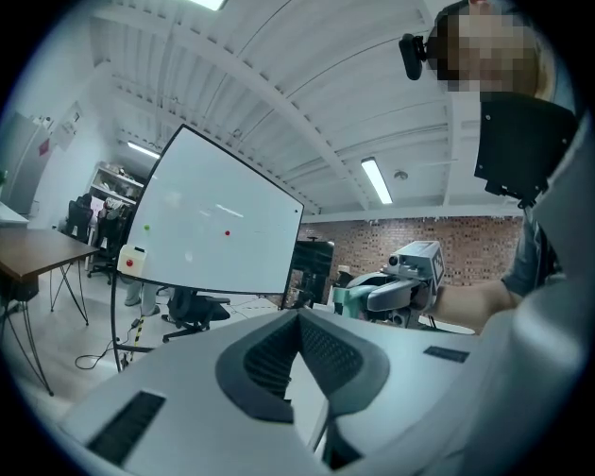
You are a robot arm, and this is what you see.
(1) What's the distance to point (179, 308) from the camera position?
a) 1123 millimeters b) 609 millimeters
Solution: a)
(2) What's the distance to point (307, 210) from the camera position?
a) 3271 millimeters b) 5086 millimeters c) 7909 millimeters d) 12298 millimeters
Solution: b)
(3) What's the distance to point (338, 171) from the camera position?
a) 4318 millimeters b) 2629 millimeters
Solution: b)
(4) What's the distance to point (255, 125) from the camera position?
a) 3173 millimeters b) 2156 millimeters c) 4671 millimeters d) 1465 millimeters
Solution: b)
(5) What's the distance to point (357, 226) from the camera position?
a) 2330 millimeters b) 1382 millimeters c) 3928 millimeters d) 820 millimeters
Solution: c)
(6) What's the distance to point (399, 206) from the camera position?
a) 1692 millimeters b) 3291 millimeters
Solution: b)
